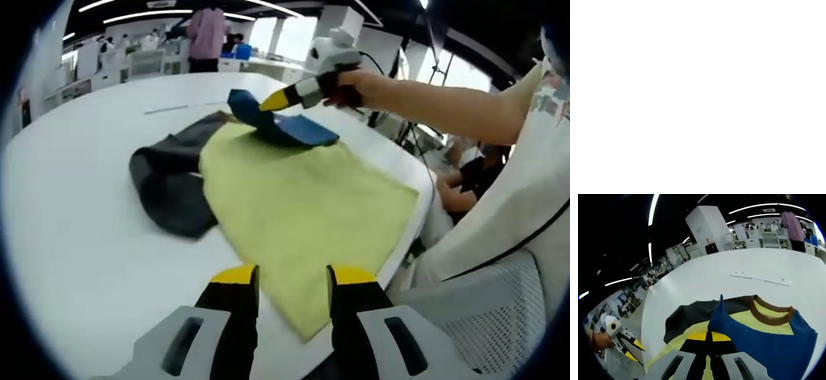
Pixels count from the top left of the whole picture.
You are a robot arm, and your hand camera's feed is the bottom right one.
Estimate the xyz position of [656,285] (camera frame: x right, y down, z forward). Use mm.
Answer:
(-776, -115, 1113)

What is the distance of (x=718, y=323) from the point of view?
121 mm

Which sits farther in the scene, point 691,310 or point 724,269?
point 724,269

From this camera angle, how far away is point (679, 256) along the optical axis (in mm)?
4810

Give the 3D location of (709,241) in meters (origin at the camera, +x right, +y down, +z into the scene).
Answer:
(0.109, -1.686, 2.310)

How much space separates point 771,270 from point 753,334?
304 millimetres

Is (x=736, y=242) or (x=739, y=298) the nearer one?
(x=739, y=298)

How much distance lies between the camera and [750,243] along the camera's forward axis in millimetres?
1575

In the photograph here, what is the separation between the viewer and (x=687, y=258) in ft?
15.406

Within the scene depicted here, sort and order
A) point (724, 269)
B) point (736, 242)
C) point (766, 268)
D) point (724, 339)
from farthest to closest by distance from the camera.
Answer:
point (736, 242), point (724, 269), point (766, 268), point (724, 339)

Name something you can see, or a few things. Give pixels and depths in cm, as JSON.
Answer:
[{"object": "brown collar", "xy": [770, 312], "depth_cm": 15.3}, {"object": "thin pale strip", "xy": [760, 278], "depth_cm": 27.3}, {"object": "blue sleeve", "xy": [760, 343], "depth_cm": 11.5}, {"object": "dark grey sleeve", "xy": [690, 318], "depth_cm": 23.9}]

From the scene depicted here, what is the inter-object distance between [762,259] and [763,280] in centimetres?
24.3

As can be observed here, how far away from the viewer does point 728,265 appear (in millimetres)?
514

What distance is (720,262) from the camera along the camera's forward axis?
24.86 inches

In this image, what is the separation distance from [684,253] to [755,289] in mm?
5334

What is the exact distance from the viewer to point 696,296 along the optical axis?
1.191 ft

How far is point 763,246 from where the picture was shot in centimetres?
137.3

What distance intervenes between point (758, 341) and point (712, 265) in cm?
60.9
